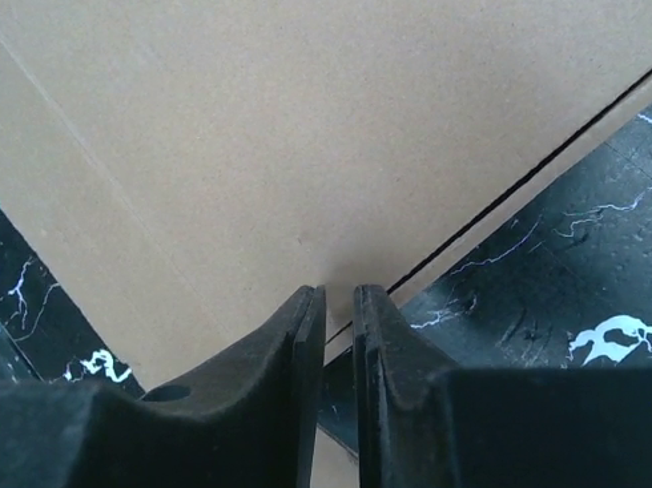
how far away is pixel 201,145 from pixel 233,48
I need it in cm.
Somewhere around 3cm.

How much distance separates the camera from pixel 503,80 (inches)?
It's 5in away.

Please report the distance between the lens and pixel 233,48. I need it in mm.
Roughly 159mm from the viewpoint.

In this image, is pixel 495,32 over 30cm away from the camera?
no

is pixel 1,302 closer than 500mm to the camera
yes

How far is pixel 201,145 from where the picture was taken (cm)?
Roughly 17cm.

